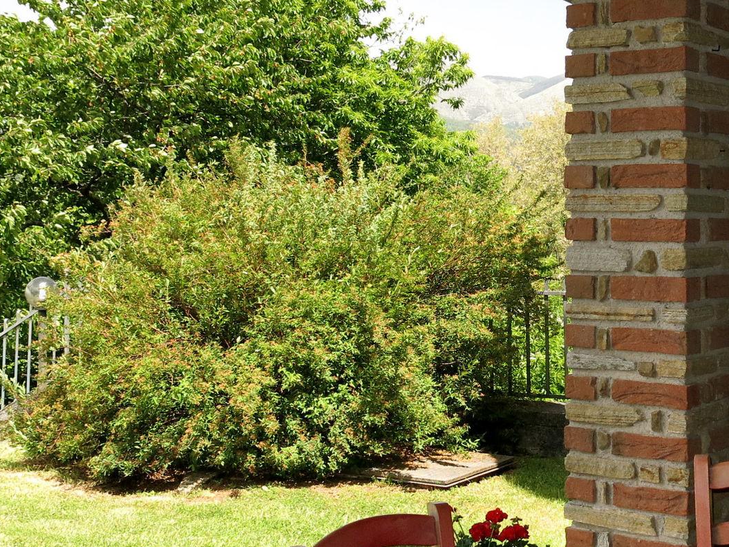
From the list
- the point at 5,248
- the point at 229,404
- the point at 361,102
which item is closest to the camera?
the point at 229,404

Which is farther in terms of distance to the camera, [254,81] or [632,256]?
[254,81]

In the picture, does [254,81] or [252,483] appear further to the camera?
[254,81]

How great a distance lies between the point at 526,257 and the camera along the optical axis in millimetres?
8725

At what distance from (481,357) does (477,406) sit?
19.4 inches

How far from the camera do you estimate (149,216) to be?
812 cm

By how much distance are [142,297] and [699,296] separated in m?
5.24

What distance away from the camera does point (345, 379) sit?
770 cm

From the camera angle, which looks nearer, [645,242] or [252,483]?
[645,242]

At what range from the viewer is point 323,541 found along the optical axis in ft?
6.82

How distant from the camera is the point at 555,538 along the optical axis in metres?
5.80

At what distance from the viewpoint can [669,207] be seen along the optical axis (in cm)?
307

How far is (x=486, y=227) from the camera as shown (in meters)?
8.54

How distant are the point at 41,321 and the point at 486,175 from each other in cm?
505

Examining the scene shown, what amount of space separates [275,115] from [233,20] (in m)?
1.62

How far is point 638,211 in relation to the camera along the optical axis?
313 centimetres

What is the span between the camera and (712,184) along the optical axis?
3.18 m

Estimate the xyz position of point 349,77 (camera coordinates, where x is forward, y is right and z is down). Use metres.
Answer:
(18.80, -0.24, -3.42)

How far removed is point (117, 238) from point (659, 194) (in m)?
6.23

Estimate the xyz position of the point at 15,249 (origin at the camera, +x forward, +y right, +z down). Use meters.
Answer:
(15.71, -4.98, -0.32)

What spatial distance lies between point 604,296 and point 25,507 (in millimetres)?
5064

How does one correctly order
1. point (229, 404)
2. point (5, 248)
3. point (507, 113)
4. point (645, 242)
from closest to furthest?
1. point (645, 242)
2. point (229, 404)
3. point (5, 248)
4. point (507, 113)

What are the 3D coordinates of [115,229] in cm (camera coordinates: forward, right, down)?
(868, -198, -34)
